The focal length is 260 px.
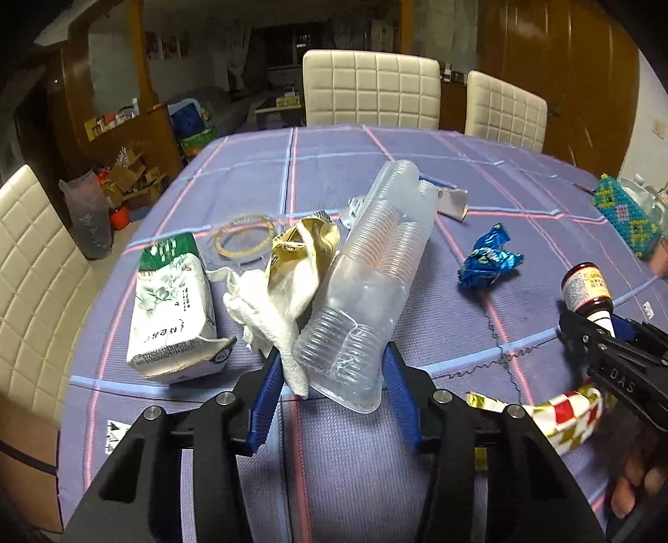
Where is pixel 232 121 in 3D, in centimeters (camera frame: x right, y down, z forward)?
(-150.9, -240.6, 303.7)

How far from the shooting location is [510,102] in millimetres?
542

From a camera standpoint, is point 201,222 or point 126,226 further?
point 126,226

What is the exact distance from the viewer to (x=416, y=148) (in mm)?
401

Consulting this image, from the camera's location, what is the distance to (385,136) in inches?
17.30

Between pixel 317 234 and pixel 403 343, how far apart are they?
88 mm

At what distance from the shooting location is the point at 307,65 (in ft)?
1.59

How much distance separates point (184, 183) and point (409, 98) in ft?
2.06

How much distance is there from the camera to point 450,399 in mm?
70

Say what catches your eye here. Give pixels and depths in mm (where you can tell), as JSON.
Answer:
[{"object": "white crumpled tissue", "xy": [267, 316], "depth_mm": 113}, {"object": "gold wrapper", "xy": [300, 250], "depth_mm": 117}, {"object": "tape ring", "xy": [245, 239]}]

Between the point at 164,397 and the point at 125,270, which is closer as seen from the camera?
the point at 164,397

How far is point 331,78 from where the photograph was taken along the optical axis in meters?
0.52

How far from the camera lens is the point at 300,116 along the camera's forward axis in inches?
111.11

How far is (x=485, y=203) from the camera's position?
0.910 ft

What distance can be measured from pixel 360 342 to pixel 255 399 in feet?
0.17

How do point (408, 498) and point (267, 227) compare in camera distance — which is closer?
point (408, 498)

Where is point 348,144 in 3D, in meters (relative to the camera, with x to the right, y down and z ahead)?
(0.024, -0.240, 0.398)

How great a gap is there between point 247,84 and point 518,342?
20.740 feet
